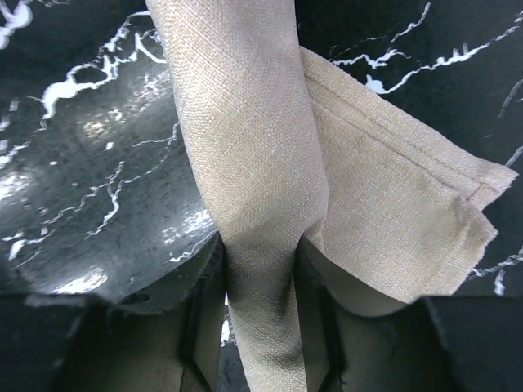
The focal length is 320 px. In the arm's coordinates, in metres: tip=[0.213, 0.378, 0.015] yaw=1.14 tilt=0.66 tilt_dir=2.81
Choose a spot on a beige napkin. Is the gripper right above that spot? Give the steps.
Beige napkin: at (298, 151)
Spot straight below the gripper: (260, 241)
Gap right in the image ≈ 0.017 m
Gap up in the image ≈ 0.043 m
Image right, in the arm's axes = (cos(yaw), sin(yaw)) = (cos(1.14), sin(1.14)) = (0.418, 0.909)
Image up, in the arm's axes = (-sin(yaw), cos(yaw)) = (-0.909, 0.418)
Move = gap right * image right + gap up * image up = 0.017 * (0.418, 0.909) + 0.043 * (-0.909, 0.418) = (-0.032, 0.033) m
New position = tip + move = (0.213, 0.378) + (-0.032, 0.033) = (0.181, 0.411) m
Distance to move = sqrt((-0.032)^2 + 0.033^2) = 0.046 m
Lined up (within 0.02 m)? 0.046 >= 0.02, so no
